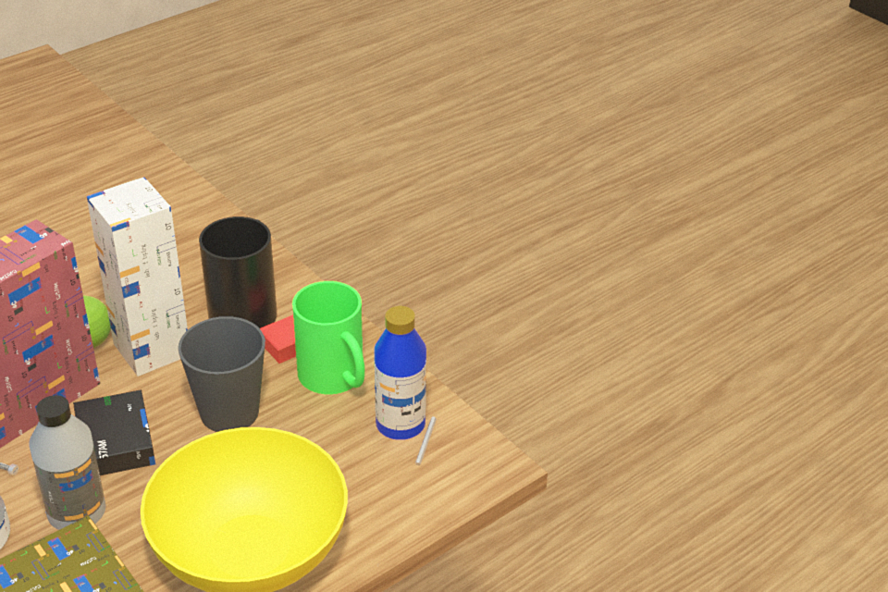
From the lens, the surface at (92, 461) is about 131 cm away.
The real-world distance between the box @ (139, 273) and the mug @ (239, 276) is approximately 12 cm.
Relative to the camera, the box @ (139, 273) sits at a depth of 144 cm.
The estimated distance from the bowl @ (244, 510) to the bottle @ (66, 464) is 18 cm.
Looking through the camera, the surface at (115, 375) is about 152 cm away.
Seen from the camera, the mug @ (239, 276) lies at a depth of 151 cm.
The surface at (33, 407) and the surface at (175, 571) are 31 cm apart.
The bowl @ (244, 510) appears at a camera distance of 136 cm.
